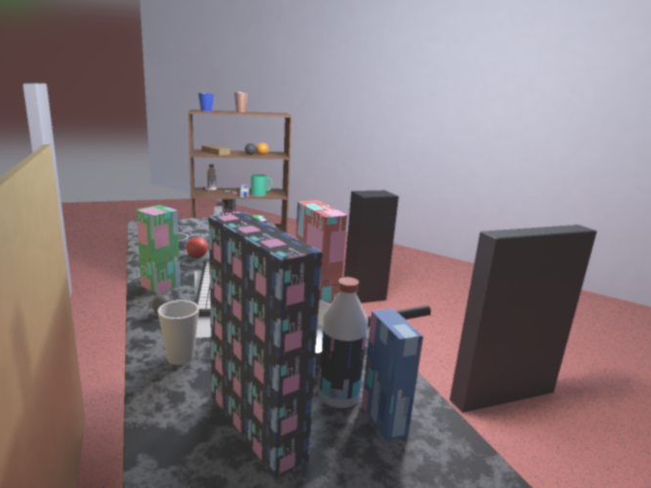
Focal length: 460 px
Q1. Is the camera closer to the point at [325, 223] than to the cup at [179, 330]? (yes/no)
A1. no

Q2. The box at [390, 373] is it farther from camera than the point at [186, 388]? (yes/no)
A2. no

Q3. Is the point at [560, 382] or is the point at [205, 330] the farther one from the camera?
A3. point at [560, 382]

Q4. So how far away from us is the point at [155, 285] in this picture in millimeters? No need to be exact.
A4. 1065

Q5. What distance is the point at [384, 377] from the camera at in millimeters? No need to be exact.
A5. 665

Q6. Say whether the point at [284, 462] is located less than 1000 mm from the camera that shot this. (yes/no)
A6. yes

